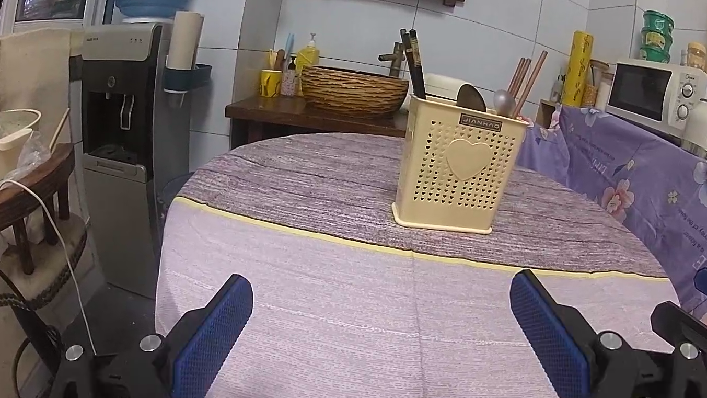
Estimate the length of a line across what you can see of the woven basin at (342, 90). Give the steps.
Actual size ≈ 13.6 cm
Opposite edges: (349, 113), (356, 71)
Apparent size = √((356 - 349)² + (113 - 71)²) = 43 px
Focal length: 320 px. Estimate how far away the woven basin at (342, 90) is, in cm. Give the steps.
Depth = focal length × actual size / apparent size = 320 × 13.6 / 43 = 101.2 cm
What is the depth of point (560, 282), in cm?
31.9
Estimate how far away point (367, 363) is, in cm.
19.5
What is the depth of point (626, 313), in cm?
26.6
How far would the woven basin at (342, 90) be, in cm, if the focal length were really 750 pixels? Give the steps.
Depth = focal length × actual size / apparent size = 750 × 13.6 / 43 = 237.2 cm
